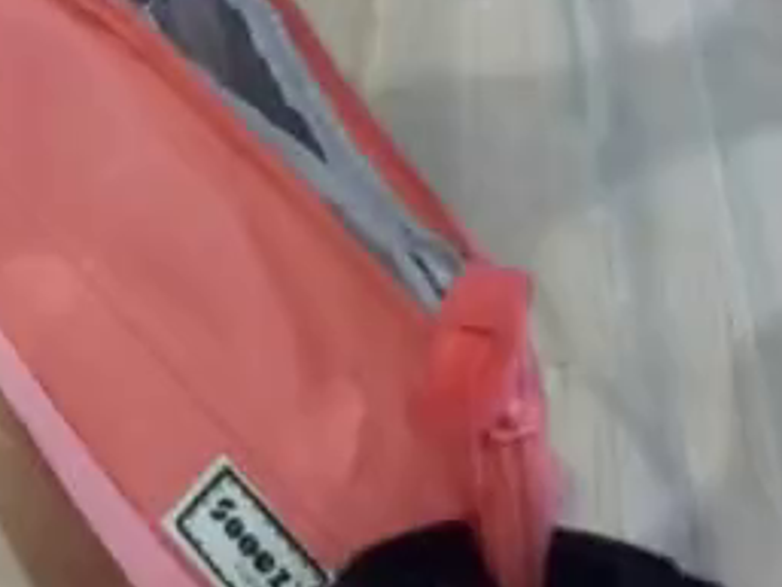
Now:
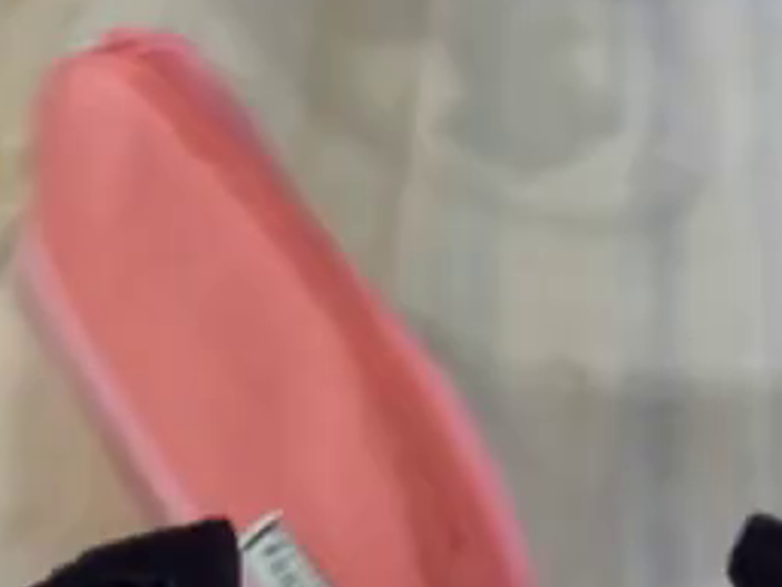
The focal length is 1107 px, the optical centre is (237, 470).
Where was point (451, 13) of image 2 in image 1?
[391, 6]
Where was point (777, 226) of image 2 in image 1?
[754, 220]
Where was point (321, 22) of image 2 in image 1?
hidden
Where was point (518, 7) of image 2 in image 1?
[462, 5]
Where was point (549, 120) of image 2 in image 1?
[502, 109]
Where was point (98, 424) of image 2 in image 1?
out of view
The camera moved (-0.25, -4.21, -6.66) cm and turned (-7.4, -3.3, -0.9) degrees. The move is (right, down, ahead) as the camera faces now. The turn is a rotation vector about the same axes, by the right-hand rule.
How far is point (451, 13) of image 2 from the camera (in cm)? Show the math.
Match in image 1: (391, 6)
Lens distortion: small
Without the rotation = (391, 6) rotated by (7.4, 3.3, 0.9) degrees = (478, -176)
Shift in y = -176 - 13 = -189 px
Pixels from centre = -176 - 470 = -646 px
Depth = (focal length · move down - pixels from centre · move ahead) / shift = (1107 · (-4.21) - (-646) · (-6.66)) / (-189) = (-4660.47 - 4302.36) / (-189) = -8962.83 / (-189) = 47.4 cm
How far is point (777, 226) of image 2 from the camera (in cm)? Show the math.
Match in image 1: (754, 220)
Lens distortion: small
Without the rotation = (754, 220) rotated by (7.4, 3.3, 0.9) degrees = (862, 64)
Shift in y = 64 - 226 = -162 px
Pixels from centre = 64 - 470 = -406 px
Depth = (focal length · move down - pixels from centre · move ahead) / shift = (1107 · (-4.21) - (-406) · (-6.66)) / (-162) = (-4660.47 - 2703.96) / (-162) = -7364.43 / (-162) = 45.5 cm
